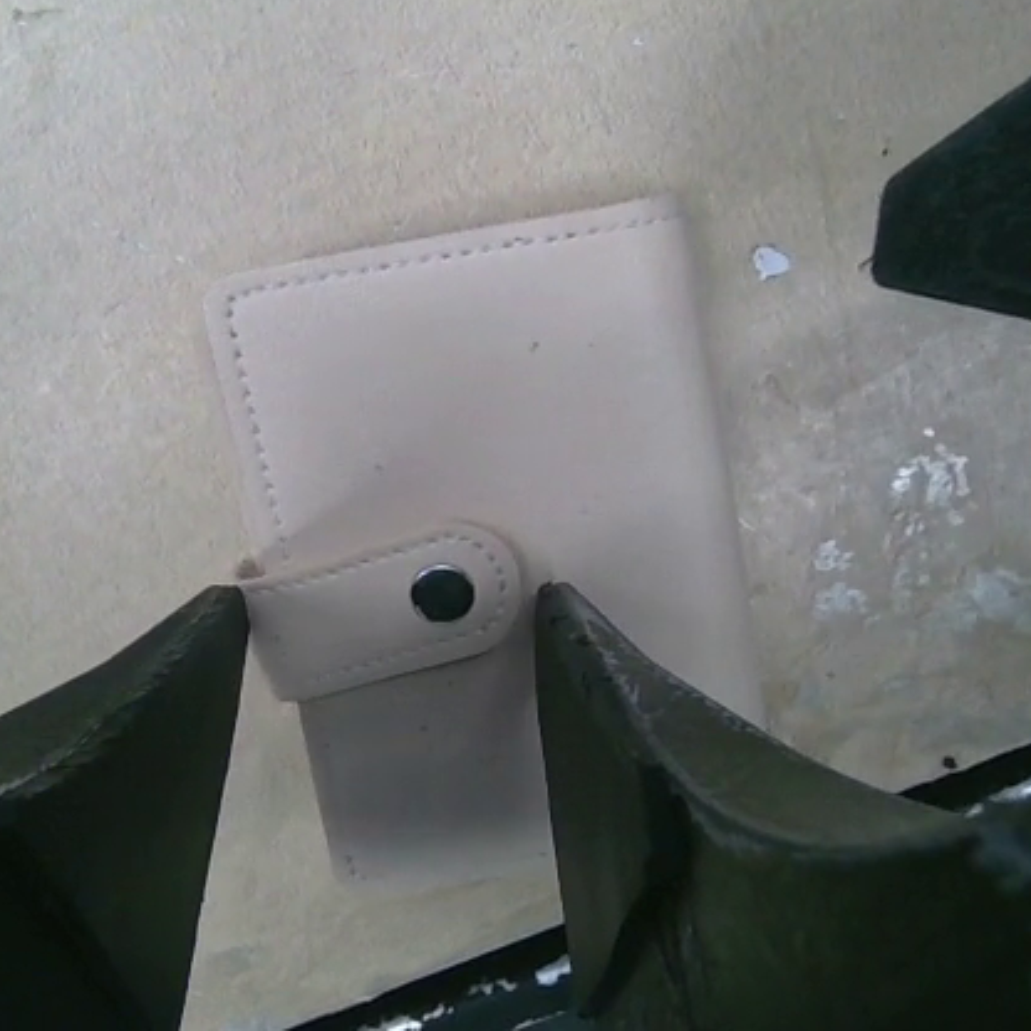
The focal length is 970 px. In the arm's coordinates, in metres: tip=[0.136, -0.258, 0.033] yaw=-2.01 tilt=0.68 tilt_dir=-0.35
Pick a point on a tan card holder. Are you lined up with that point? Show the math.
Tan card holder: pixel (479, 412)
Going straight down, the gripper lands at: (387, 606)
Offset right in the picture: about 0.014 m
Offset up in the picture: about 0.030 m
Picture right, in the arm's axes = (cos(yaw), sin(yaw)) = (cos(-2.01), sin(-2.01)) = (-0.425, -0.905)
Picture up, in the arm's axes = (-sin(yaw), cos(yaw)) = (0.905, -0.425)
Move = offset right * picture right + offset up * picture up = 0.014 * (-0.425, -0.905) + 0.030 * (0.905, -0.425) = (0.021, -0.025) m
Goal = tip + move = (0.136, -0.258) + (0.021, -0.025) = (0.157, -0.283) m
Length of the move = sqrt(0.021^2 + (-0.025)^2) = 0.033 m
Lined up (within 0.02 m)? 0.033 >= 0.02, so no
